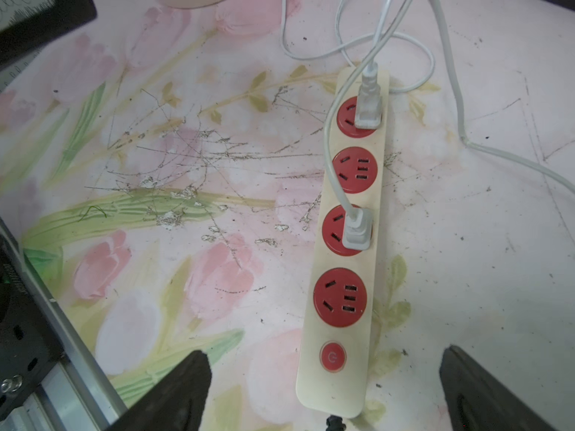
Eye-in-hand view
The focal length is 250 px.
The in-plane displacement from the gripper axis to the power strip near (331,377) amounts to 0.006 metres right and 0.070 metres down.
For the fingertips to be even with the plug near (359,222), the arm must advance 0.078 metres.
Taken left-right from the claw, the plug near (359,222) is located 0.022 metres right.
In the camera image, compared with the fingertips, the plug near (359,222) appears higher.
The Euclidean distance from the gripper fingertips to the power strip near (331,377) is 0.081 metres.
